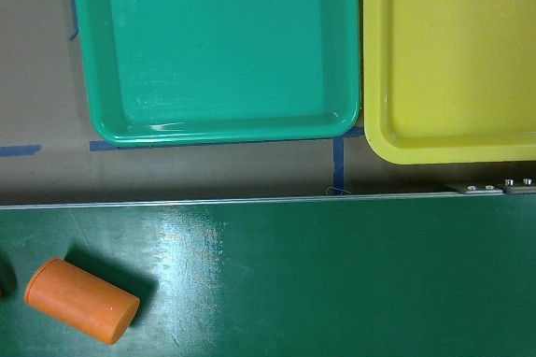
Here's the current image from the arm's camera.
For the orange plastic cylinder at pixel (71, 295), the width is 44 millimetres.
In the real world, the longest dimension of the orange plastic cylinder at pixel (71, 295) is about 88 millimetres.
